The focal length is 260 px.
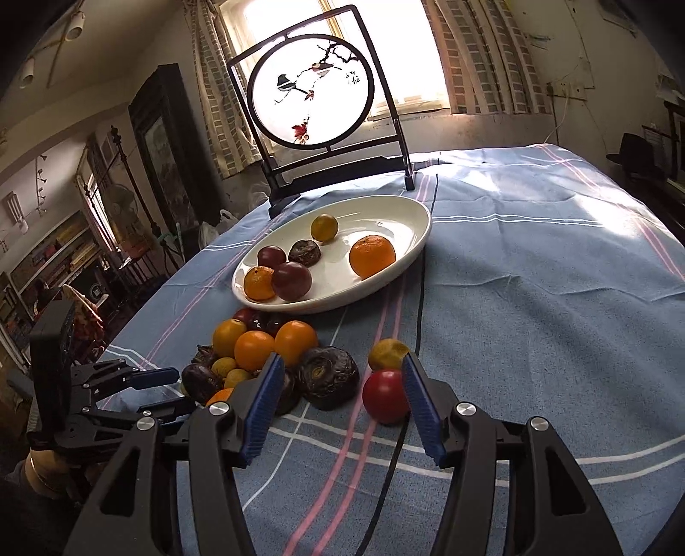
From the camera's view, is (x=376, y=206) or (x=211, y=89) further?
(x=211, y=89)

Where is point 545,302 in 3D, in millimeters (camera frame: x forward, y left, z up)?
(163, -158, -9)

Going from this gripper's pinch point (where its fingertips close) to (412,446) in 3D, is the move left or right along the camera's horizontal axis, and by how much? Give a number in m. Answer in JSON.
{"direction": "right", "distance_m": 0.037}

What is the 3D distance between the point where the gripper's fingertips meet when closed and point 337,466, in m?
0.067

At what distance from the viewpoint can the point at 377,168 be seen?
55.2 cm

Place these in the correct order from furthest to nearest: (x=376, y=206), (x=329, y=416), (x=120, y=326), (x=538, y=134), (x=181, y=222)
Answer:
(x=120, y=326) → (x=181, y=222) → (x=538, y=134) → (x=376, y=206) → (x=329, y=416)

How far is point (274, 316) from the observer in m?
0.235

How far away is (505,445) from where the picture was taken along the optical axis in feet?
0.201

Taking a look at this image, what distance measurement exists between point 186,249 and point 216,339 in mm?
1833

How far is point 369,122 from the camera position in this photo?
1083 mm

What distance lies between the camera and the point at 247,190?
1521 millimetres

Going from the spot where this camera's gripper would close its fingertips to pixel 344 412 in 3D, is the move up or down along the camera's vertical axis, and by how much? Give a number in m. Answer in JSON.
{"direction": "down", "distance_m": 0.044}

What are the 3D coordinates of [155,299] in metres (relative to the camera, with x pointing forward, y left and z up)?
(0.444, 0.391, -0.016)

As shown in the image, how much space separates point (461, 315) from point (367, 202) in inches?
10.21

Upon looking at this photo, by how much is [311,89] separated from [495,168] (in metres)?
0.446

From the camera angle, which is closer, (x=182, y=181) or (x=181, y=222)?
(x=182, y=181)

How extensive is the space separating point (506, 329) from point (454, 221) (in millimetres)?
202

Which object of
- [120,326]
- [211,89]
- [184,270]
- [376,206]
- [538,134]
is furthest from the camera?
[120,326]

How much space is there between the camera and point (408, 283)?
254 mm

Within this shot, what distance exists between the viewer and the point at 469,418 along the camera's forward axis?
7.2 centimetres

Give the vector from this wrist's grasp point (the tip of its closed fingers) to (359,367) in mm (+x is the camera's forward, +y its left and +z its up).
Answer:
(61, -10, -20)

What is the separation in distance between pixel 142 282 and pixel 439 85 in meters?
3.771

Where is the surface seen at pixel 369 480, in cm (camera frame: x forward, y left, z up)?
(11.7, -1.4, -10.4)

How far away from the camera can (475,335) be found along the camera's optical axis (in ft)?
0.580

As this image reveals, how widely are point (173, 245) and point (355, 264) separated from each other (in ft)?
6.841

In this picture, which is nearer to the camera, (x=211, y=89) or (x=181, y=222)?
(x=211, y=89)

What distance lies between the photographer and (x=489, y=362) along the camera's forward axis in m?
0.154
